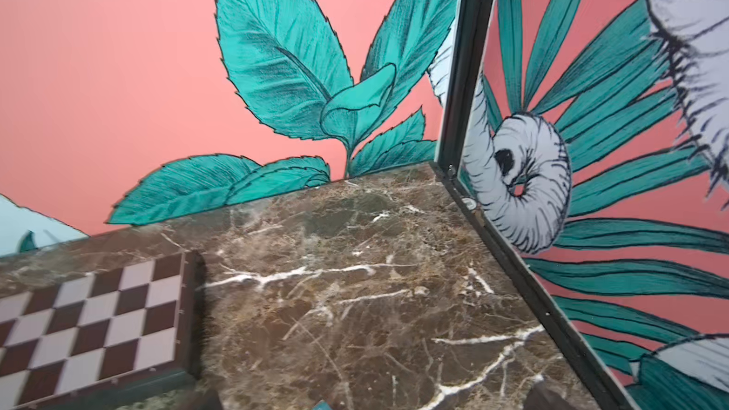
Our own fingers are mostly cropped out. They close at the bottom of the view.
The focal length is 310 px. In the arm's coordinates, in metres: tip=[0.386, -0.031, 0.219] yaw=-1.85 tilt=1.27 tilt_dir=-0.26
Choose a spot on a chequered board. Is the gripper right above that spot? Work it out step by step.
Chequered board: at (22, 352)
Going straight down, the gripper lands: below the picture
Gap right in the picture ~ -0.340 m
Gap up in the picture ~ 0.103 m
Picture right, in the arm's axes = (cos(yaw), sin(yaw)) = (cos(-1.85), sin(-1.85)) = (-0.276, -0.961)
Picture up, in the arm's axes = (-sin(yaw), cos(yaw)) = (0.961, -0.276)
Move = gap right * picture right + gap up * picture up = -0.340 * (-0.276, -0.961) + 0.103 * (0.961, -0.276) = (0.193, 0.298) m
Target = tip + move = (0.386, -0.031) + (0.193, 0.298) = (0.579, 0.267) m
Distance to move = sqrt(0.193**2 + 0.298**2) = 0.355 m
Lined up (within 0.02 m)? 0.355 >= 0.02, so no
